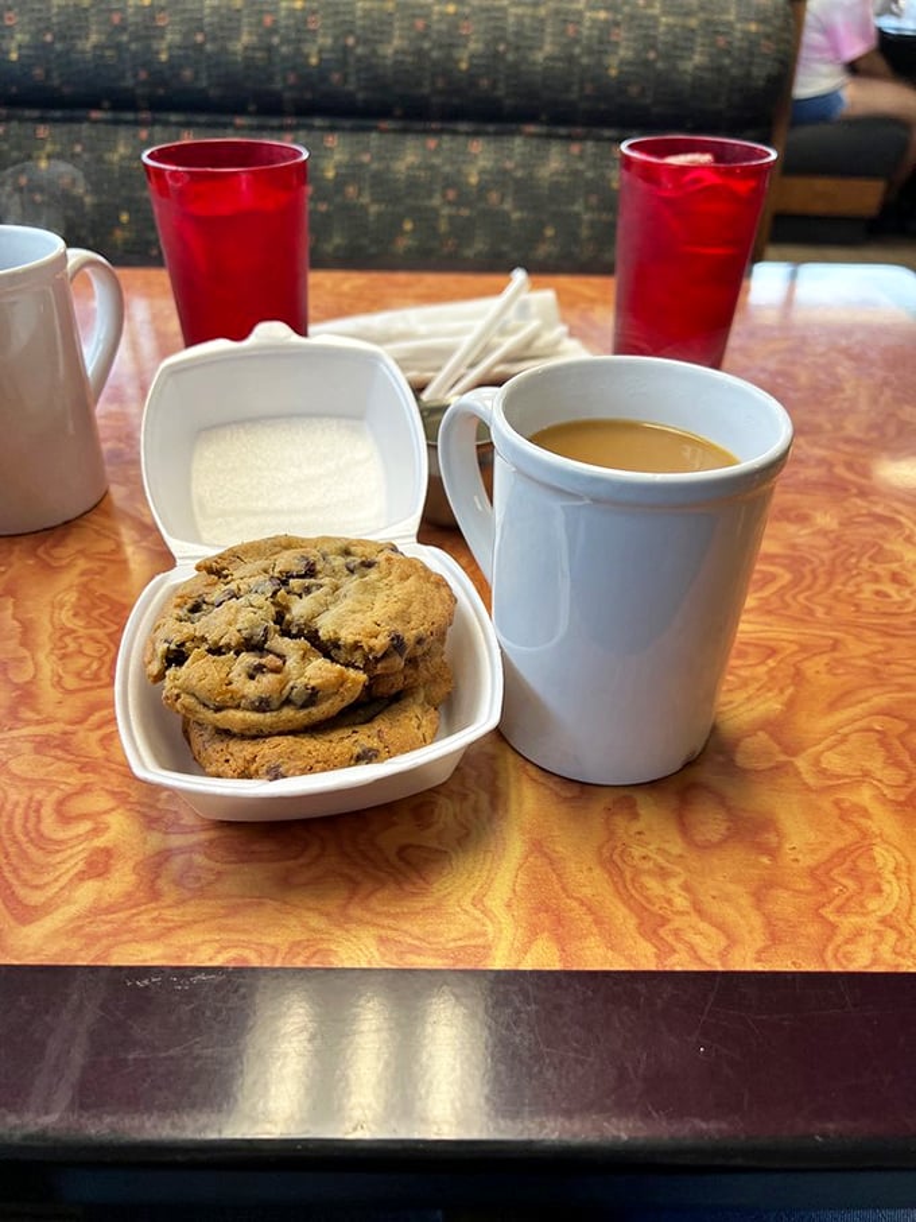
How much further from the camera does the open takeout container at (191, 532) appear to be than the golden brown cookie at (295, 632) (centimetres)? 9.5 centimeters.
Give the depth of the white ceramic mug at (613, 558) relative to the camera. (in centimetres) 42.6 centimeters.
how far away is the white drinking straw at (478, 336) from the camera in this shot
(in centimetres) 65.0 centimeters.
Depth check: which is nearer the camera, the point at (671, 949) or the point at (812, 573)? The point at (671, 949).
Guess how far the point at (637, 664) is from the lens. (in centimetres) 44.4 centimeters.
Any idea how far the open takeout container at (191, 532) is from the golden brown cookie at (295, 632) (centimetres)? 11.4 centimeters.
